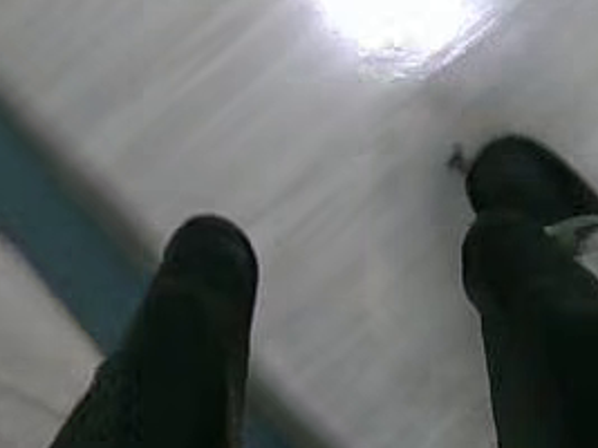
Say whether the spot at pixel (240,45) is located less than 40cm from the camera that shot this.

No

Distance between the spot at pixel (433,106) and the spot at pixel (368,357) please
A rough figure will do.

19cm

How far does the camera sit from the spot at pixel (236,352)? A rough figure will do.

9cm

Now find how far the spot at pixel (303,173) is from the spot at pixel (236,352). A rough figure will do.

56cm

